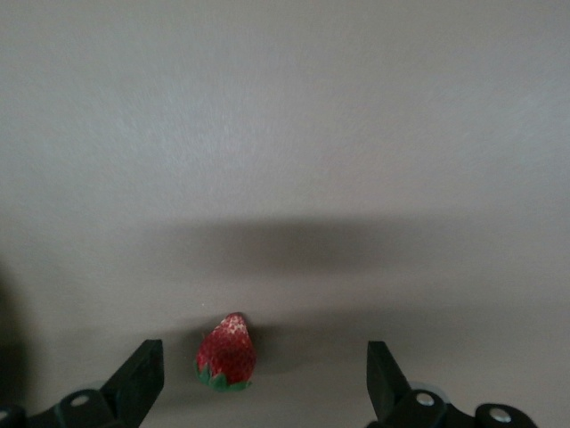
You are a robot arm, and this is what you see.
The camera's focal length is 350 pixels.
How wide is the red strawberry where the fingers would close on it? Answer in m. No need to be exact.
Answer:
Just about 0.03 meters.
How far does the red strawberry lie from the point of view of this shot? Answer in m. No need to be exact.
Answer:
Somewhere near 0.17 meters.
